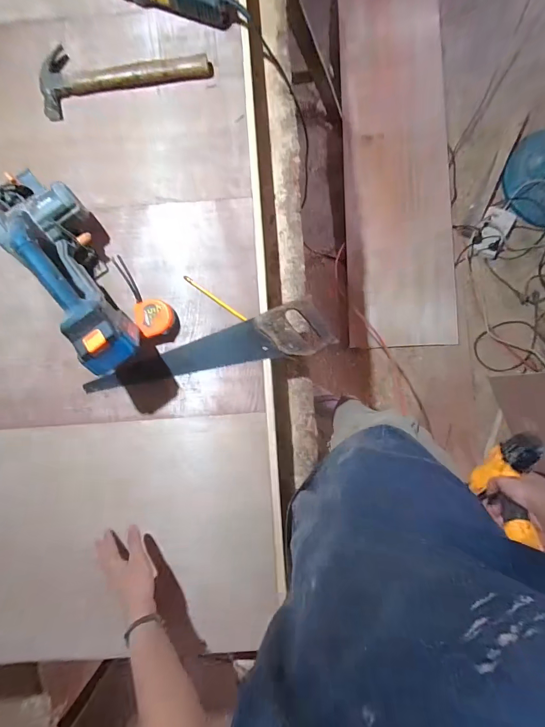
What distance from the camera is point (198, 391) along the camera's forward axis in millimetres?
682

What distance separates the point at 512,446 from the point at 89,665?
4.274 feet

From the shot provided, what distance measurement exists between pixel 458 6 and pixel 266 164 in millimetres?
1530

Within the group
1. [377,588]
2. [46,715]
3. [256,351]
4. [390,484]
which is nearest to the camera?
[377,588]

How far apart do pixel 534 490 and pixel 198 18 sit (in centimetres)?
180.1

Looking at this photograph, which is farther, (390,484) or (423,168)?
(423,168)

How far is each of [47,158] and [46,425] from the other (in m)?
0.526

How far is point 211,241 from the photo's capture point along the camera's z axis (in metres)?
0.687

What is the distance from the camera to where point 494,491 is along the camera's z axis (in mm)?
649

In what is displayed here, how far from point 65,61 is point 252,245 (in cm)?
54.4

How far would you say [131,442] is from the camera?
677 millimetres

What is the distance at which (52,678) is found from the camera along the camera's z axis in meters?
0.967

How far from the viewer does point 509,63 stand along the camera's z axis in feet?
4.653

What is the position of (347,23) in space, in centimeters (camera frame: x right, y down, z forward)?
(32.2, -146.8, 150.8)

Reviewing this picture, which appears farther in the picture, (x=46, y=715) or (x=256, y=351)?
(x=46, y=715)

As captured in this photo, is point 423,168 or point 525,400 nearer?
point 525,400

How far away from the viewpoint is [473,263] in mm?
1424

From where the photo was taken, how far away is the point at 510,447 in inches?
25.78

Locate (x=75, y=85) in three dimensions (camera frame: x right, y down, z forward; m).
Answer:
(-0.392, -0.552, 0.694)

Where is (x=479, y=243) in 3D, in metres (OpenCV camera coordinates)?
(0.835, -0.483, 1.410)

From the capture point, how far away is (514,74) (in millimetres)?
1441

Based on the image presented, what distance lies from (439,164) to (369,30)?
0.633 m

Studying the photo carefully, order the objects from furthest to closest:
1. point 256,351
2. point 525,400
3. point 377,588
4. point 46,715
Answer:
point 525,400, point 46,715, point 256,351, point 377,588
